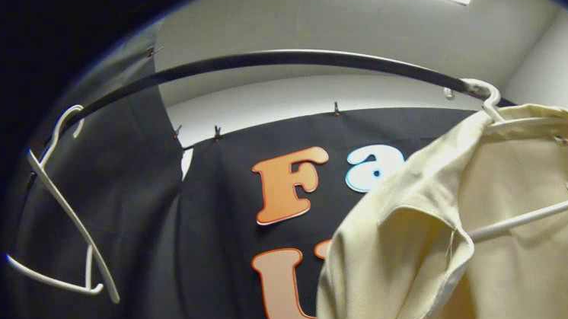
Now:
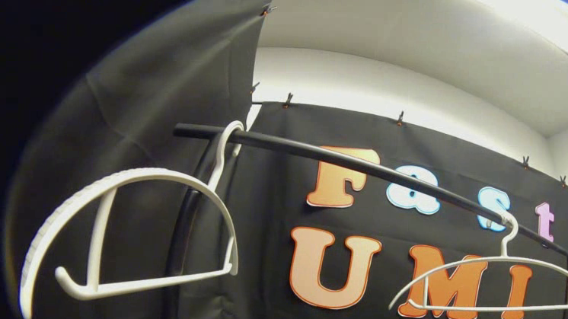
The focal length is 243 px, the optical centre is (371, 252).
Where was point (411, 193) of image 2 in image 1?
[375, 173]
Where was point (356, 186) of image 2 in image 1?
[309, 187]
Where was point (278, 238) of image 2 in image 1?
[243, 277]
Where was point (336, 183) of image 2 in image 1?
[286, 192]
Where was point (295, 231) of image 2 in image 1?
[256, 261]
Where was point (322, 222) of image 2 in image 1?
[283, 240]
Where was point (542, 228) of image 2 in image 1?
hidden
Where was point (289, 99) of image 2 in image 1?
[218, 132]
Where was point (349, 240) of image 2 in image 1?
[318, 249]
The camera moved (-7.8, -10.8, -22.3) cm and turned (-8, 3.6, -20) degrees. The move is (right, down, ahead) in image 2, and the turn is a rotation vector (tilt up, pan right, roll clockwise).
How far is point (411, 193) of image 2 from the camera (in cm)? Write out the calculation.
In image 1: (375, 173)
Lens distortion: too large to triangulate
Depth by eye ≈ 92.3 cm
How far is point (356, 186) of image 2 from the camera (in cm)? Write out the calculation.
In image 1: (309, 187)
Lens distortion: too large to triangulate
Depth by eye ≈ 90.7 cm
